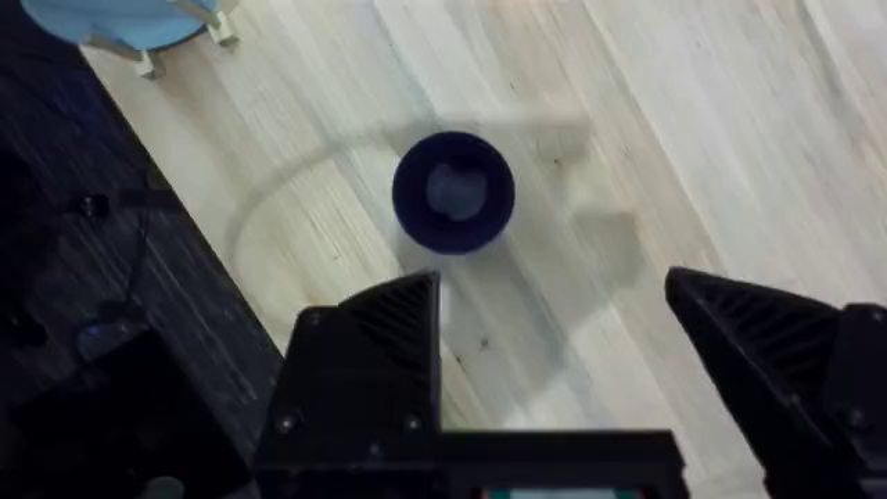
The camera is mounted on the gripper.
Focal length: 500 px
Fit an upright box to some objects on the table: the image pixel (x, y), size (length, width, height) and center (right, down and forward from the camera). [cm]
- dark blue cup: [453, 193]; [7.7, 7.6, 9.0]; [0.9, -4.1, 36.7] cm

